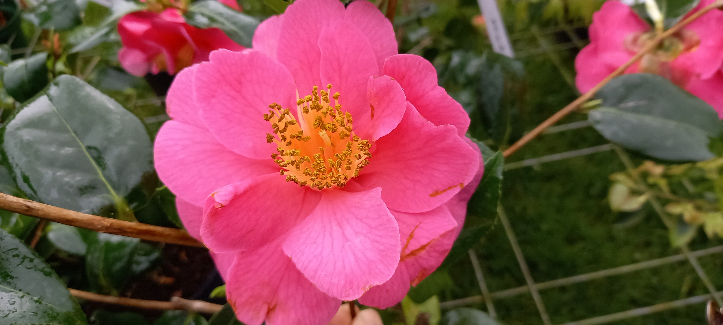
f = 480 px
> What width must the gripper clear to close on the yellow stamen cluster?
about 0.039m
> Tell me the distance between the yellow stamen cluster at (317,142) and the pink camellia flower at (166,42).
about 0.118m
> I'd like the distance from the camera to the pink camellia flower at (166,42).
about 0.245m
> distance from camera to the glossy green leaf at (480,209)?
about 0.174m
